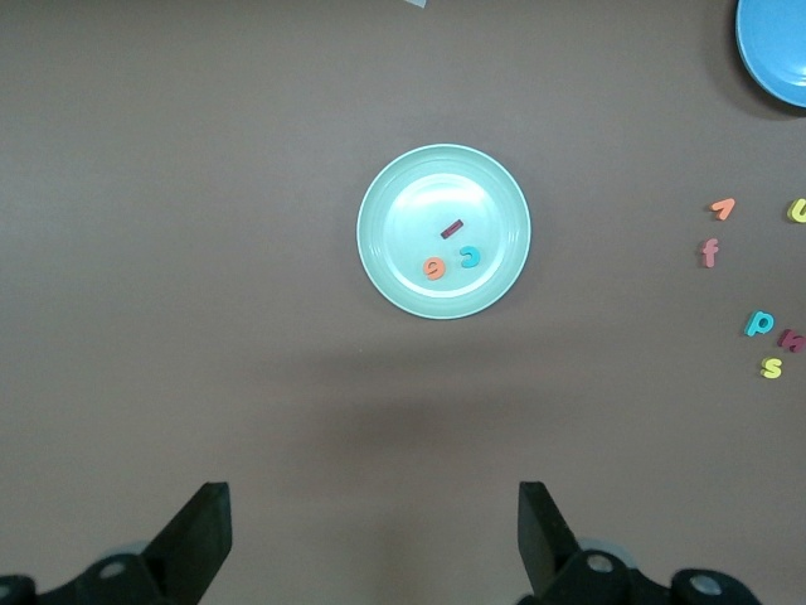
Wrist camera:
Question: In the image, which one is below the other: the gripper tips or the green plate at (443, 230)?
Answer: the gripper tips

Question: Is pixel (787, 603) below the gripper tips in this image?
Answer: yes

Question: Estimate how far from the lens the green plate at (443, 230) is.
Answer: 573 mm

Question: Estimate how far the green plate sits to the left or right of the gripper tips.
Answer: 53 mm to the right

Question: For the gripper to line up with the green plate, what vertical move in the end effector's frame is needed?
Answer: 117 mm up

